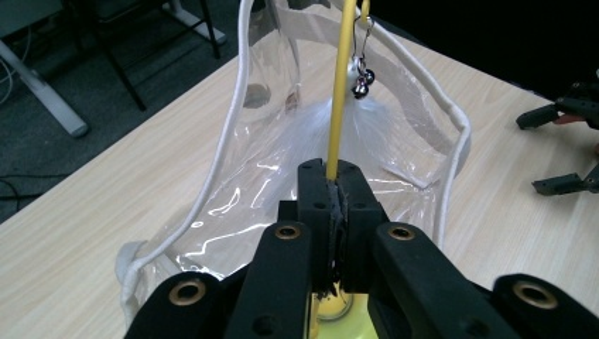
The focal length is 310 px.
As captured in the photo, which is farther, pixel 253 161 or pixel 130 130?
pixel 130 130

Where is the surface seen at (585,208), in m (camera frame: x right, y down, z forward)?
(0.320, 0.043, 0.341)

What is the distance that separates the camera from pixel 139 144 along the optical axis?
15.91 inches

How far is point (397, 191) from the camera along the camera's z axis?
0.354 metres

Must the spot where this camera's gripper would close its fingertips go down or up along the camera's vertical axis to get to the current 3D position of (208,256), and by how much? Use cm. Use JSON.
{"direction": "down", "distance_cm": 8.3}

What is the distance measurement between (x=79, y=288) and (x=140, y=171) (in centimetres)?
14.1

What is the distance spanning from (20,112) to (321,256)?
1.750 m

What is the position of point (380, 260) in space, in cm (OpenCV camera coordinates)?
(1.9, 2.1, 7.0)

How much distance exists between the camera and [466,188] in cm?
35.6

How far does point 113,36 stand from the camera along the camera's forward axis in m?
1.569

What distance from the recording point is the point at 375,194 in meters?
0.353

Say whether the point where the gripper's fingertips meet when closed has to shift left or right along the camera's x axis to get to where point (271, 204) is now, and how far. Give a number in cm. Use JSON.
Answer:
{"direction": "left", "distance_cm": 4.1}

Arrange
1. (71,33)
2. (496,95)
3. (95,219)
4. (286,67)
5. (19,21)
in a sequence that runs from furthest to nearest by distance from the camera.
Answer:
(71,33) > (19,21) > (496,95) > (95,219) > (286,67)

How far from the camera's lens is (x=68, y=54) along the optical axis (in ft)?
4.968

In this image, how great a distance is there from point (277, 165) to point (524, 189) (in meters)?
0.291

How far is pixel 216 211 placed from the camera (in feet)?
1.140

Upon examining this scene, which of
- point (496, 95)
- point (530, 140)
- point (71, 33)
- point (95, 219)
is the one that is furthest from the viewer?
point (71, 33)

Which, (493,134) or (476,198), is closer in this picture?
(476,198)

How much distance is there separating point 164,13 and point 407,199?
179.3 cm

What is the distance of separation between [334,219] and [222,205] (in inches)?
11.06

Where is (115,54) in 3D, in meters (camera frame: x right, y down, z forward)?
(-0.906, -0.567, 1.494)

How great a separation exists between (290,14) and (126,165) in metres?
0.279

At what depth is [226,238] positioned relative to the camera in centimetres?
33.1

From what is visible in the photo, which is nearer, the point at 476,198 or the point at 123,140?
the point at 476,198

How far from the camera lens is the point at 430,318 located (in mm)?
49

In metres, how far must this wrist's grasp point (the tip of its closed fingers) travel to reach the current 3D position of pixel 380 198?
0.253

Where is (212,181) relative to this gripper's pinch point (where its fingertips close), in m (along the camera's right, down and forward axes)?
(-0.057, -0.001, 0.052)
